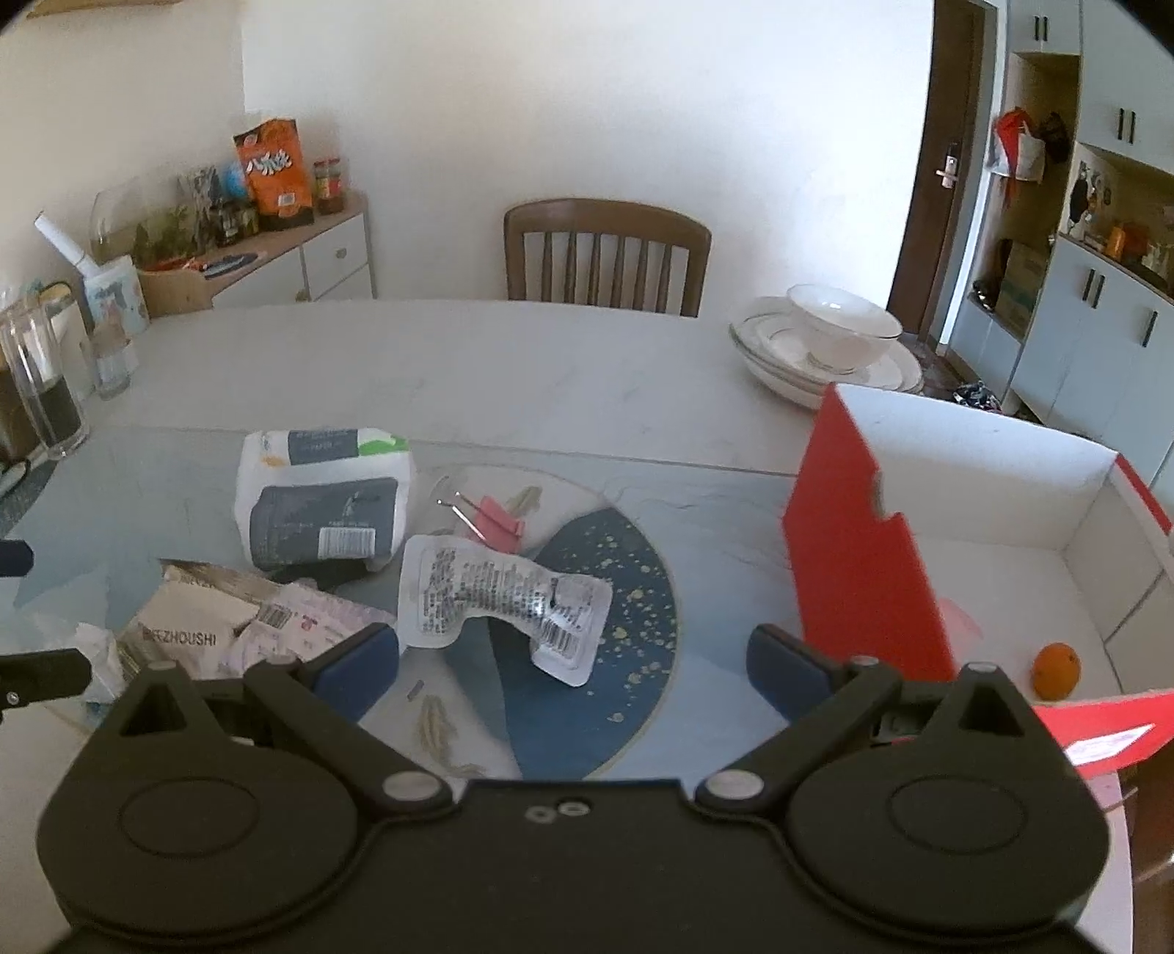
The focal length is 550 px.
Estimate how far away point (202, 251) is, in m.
0.87
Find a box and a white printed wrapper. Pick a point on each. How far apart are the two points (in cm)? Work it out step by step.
Box: at (947, 534), depth ≈ 33.6 cm
White printed wrapper: at (454, 581), depth ≈ 27.4 cm
Offset in the image plane ≈ 33.7 cm
Depth offset = 33.6 - 27.4 = 6.2 cm
Straight-line distance = √(offset in the image plane² + depth offset²) = √(33.7² + 6.2²) = 34.3 cm
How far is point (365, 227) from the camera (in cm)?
116.5
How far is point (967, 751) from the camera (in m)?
0.05
